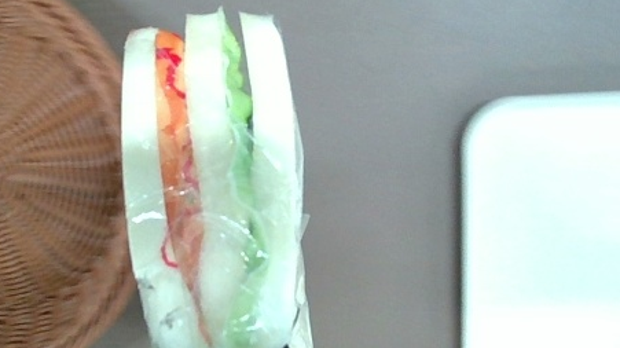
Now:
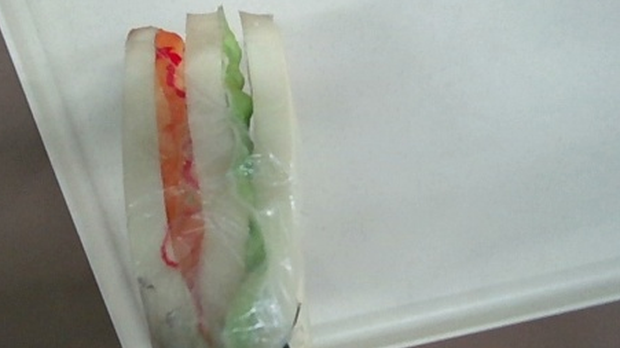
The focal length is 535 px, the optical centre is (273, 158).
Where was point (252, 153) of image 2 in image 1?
moved
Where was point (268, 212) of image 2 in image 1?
moved
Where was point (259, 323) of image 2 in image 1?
moved
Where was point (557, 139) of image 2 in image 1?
out of view
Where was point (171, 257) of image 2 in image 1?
moved
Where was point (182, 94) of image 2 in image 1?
moved
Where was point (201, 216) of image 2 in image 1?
moved
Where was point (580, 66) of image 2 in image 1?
out of view
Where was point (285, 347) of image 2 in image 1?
on the gripper
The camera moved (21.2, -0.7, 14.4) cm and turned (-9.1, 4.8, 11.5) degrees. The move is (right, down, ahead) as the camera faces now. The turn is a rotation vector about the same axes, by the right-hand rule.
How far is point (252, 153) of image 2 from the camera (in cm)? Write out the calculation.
Match in image 1: it moved, so can't triangulate
Depth ≈ 12.4 cm
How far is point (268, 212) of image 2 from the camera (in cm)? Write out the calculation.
Match in image 1: it moved, so can't triangulate
Depth ≈ 12.2 cm
